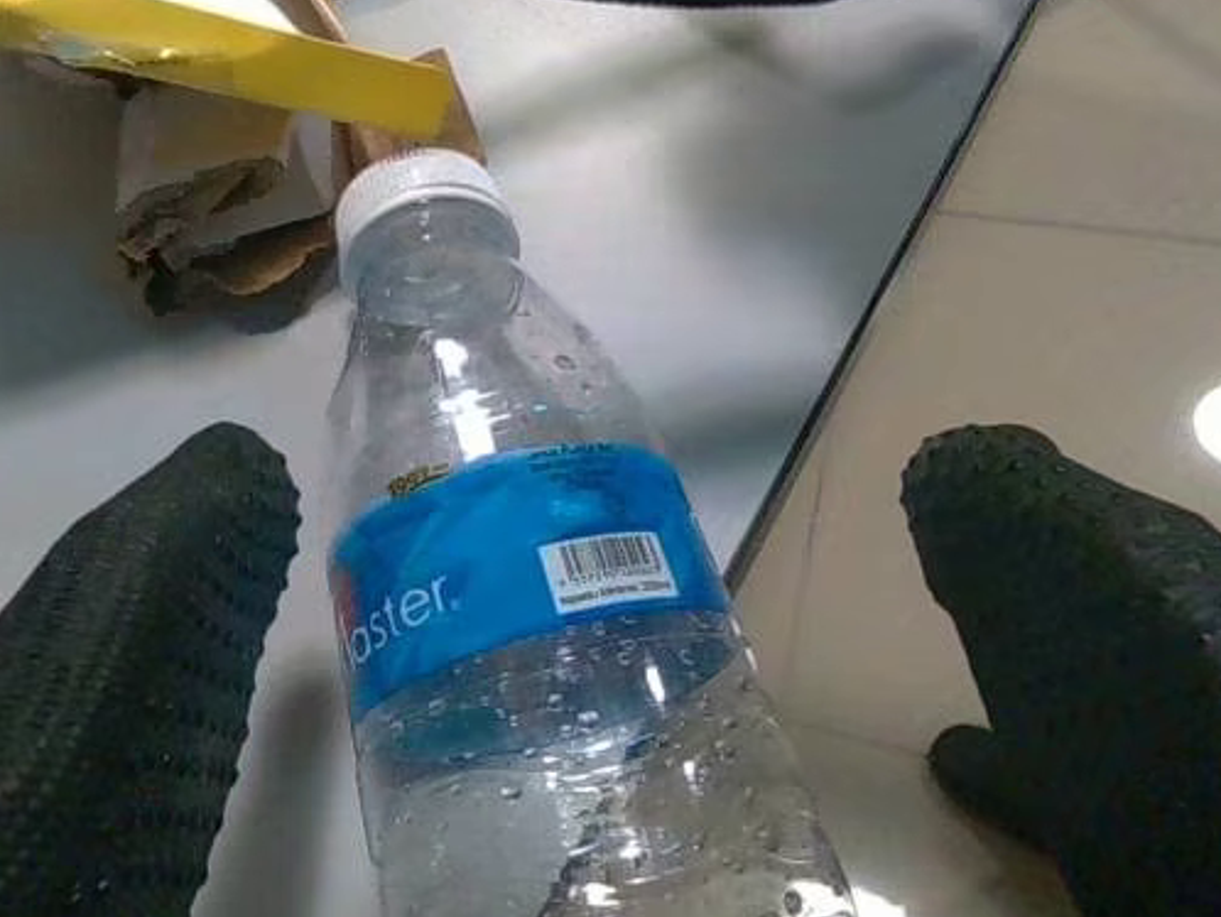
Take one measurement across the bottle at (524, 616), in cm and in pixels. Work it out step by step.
Physical size ~ 4.4 cm
Endpoints: (348, 691), (705, 541)
Size in the image = sqrt((705 - 348)**2 + (691 - 541)**2) = 387 px
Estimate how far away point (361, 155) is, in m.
0.168
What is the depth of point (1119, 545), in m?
0.072
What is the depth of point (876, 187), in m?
0.171
